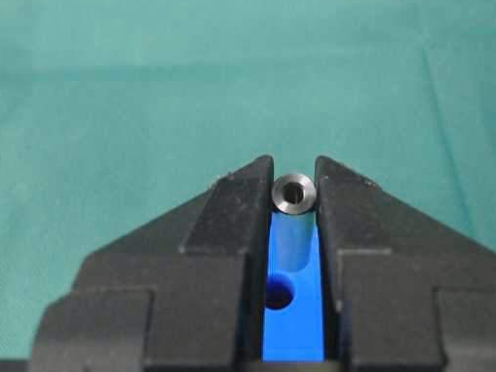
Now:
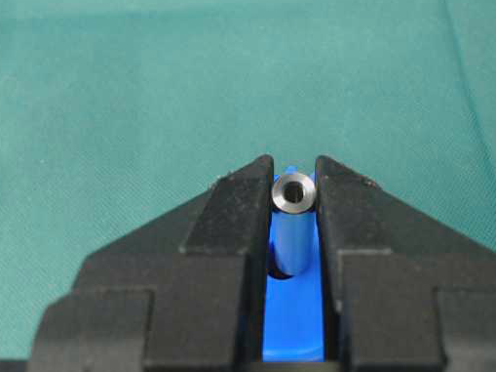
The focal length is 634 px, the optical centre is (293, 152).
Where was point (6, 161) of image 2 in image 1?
[25, 201]
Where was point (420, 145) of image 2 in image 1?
[402, 189]
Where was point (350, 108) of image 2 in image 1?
[339, 155]
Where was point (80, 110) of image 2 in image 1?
[93, 155]
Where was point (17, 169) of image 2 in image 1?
[34, 208]
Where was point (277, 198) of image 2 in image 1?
moved
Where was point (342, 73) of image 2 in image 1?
[332, 123]
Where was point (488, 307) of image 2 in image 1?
on the gripper
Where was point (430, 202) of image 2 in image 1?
hidden
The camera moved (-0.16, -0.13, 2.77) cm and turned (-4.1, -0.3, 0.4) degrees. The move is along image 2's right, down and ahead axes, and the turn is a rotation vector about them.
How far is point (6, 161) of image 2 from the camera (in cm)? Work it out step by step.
In image 1: (25, 201)
Lens distortion: small
Without the rotation = (25, 201) rotated by (4.1, 0.3, -0.4) degrees = (30, 157)
Disparity in x = 30 - 6 = 24 px
Pixels from centre = 30 - 293 = -263 px
Depth = (focal length · move right - pixels from centre · move ahead) / disparity = (634 · (-0.16) - (-263) · 2.77) / 24 = (-101.44 - (-728.51)) / 24 = 627.07 / 24 = 26.1 cm
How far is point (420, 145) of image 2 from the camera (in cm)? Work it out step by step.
In image 1: (402, 189)
Lens distortion: small
Without the rotation = (402, 189) rotated by (4.1, 0.3, -0.4) degrees = (405, 143)
Disparity in x = 405 - 420 = -15 px
Pixels from centre = 405 - 293 = 112 px
Depth = (focal length · move right - pixels from centre · move ahead) / disparity = (634 · (-0.16) - 112 · 2.77) / (-15) = (-101.44 - 310.24) / (-15) = -411.68 / (-15) = 27.4 cm
